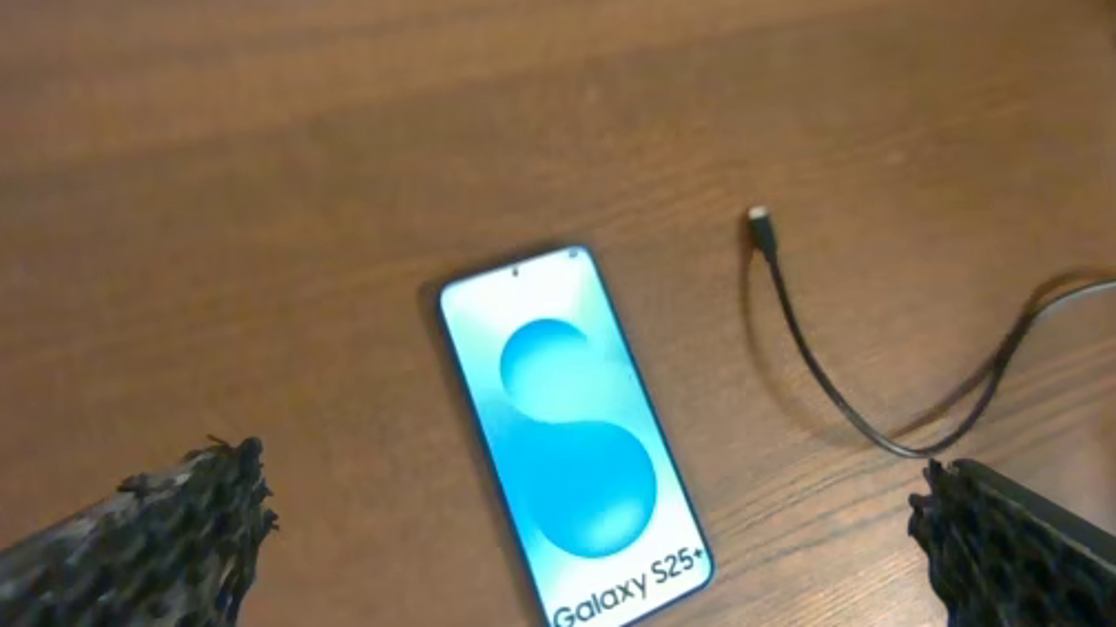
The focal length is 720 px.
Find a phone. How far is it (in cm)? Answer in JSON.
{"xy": [612, 543], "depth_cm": 29.7}
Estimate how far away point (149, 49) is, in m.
0.322
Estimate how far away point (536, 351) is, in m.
0.315
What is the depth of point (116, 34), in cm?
32.1
